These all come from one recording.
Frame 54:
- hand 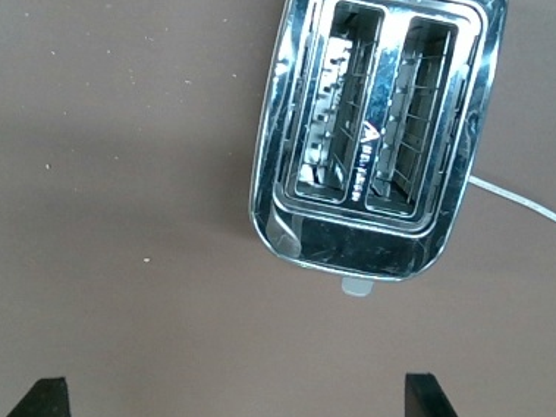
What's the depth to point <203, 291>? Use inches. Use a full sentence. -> Point <203, 291> appears at a camera distance of 24.5 inches.
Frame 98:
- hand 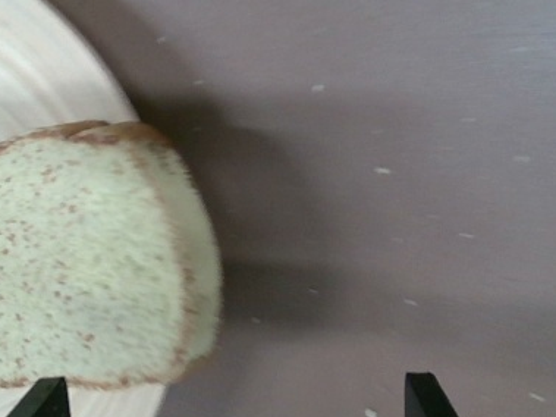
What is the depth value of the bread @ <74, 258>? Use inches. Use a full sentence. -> From the lens, the bread @ <74, 258> is about 8.9 inches away.
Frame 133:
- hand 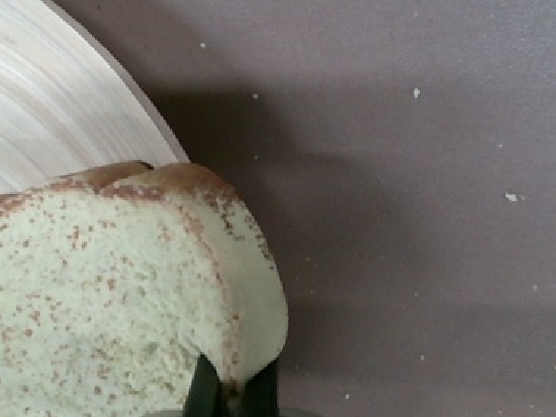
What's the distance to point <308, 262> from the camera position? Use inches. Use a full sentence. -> The depth of point <308, 262> is 8.0 inches.
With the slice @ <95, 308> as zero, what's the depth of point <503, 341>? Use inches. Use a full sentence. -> With the slice @ <95, 308> set to zero depth, point <503, 341> sits at 1.1 inches.
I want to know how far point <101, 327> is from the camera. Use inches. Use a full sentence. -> In camera coordinates, point <101, 327> has a depth of 6.6 inches.
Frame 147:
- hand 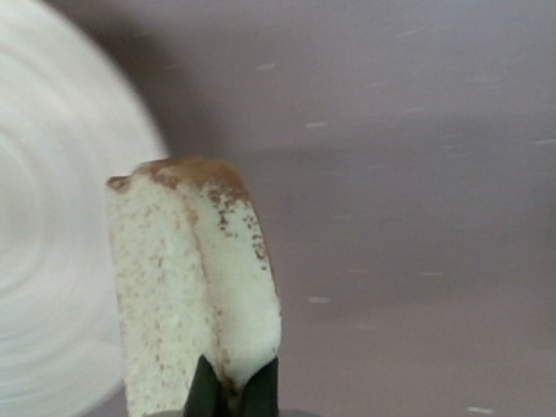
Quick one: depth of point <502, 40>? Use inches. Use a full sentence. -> The camera is separated from point <502, 40> by 12.5 inches.
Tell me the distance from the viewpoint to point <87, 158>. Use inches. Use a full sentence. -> From the lens, point <87, 158> is about 13.4 inches away.
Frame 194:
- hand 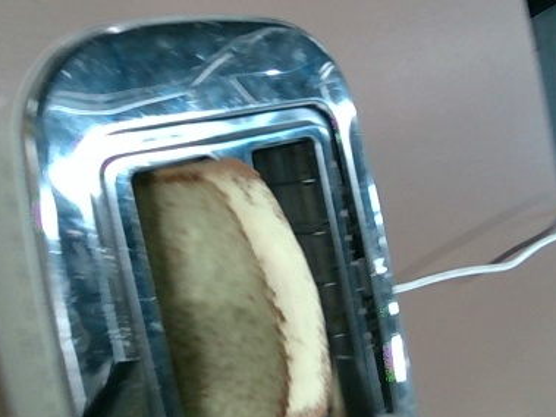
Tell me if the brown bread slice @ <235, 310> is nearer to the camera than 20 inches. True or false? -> true
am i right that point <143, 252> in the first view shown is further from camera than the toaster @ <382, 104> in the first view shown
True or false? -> true
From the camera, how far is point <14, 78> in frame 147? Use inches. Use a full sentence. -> In camera coordinates, point <14, 78> in frame 147 has a depth of 12.7 inches.
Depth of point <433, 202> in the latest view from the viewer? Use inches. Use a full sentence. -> The camera sees point <433, 202> in the latest view at a depth of 22.2 inches.
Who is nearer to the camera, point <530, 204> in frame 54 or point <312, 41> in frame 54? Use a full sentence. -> Comparing how far point <530, 204> in frame 54 and point <312, 41> in frame 54 are from the camera, the nearer is point <312, 41> in frame 54.
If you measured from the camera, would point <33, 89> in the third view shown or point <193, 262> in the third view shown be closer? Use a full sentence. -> Between point <33, 89> in the third view shown and point <193, 262> in the third view shown, the lens is nearest to point <193, 262> in the third view shown.
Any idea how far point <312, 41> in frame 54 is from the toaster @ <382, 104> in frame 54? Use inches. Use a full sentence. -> The actual distance between point <312, 41> in frame 54 and the toaster @ <382, 104> in frame 54 is close to 2.6 inches.
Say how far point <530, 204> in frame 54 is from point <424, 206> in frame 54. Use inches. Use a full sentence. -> Point <530, 204> in frame 54 and point <424, 206> in frame 54 sit about 9.2 inches from each other.
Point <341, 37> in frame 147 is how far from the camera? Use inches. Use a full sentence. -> The camera sees point <341, 37> in frame 147 at a depth of 12.6 inches.
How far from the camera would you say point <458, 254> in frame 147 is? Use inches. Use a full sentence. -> In camera coordinates, point <458, 254> in frame 147 has a depth of 14.3 inches.
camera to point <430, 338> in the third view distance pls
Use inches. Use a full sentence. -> Point <430, 338> in the third view is at a depth of 7.9 inches.
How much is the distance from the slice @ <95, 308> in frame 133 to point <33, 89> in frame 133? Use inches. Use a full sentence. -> The vector from the slice @ <95, 308> in frame 133 to point <33, 89> in frame 133 has a length of 3.2 inches.
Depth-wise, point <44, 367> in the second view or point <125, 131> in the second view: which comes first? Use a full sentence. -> Of point <44, 367> in the second view and point <125, 131> in the second view, the camera is closer to point <125, 131> in the second view.
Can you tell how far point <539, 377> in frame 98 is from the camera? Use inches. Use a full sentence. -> The distance between the lens and point <539, 377> in frame 98 is 10.0 inches.
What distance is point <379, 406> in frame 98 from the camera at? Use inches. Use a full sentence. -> Point <379, 406> in frame 98 lies at roughly 10.7 inches from the camera.
